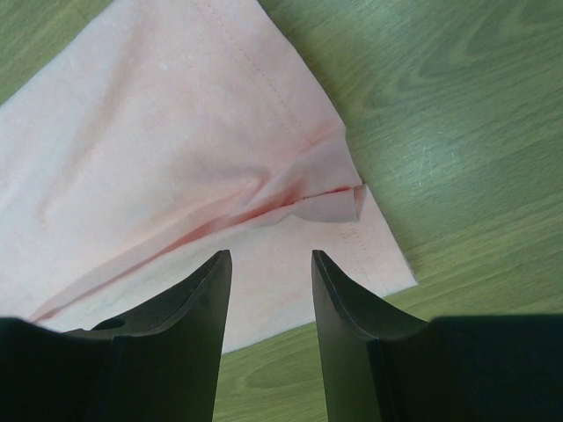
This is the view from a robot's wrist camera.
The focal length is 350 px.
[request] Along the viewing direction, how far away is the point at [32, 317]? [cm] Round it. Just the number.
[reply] 26
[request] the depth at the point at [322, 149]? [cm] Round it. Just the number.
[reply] 18
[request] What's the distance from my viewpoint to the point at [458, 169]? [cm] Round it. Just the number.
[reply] 18
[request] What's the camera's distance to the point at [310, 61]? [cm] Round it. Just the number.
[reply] 17
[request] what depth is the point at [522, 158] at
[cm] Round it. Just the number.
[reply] 17
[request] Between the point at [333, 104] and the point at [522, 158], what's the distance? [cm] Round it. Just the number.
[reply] 10
